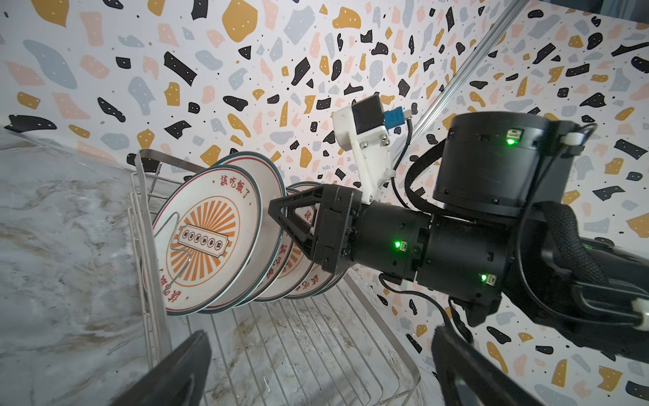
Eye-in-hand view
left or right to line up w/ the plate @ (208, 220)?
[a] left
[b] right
[a] left
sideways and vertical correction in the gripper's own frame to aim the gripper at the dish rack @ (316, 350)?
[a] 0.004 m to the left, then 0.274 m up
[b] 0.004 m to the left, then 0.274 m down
[b] 0.004 m to the left, then 0.274 m down
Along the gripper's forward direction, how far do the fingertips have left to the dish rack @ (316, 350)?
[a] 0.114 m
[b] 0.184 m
[b] 0.184 m
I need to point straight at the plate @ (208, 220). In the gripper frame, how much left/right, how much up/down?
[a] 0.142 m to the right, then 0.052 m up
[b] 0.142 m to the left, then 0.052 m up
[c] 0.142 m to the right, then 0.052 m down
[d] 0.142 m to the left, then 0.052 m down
[d] 0.142 m to the left, then 0.052 m down
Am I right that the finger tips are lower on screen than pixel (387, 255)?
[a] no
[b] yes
[b] yes
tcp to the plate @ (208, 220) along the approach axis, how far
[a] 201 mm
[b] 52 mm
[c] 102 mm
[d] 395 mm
[a] 201 mm
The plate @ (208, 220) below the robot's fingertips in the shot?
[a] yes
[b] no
[b] no
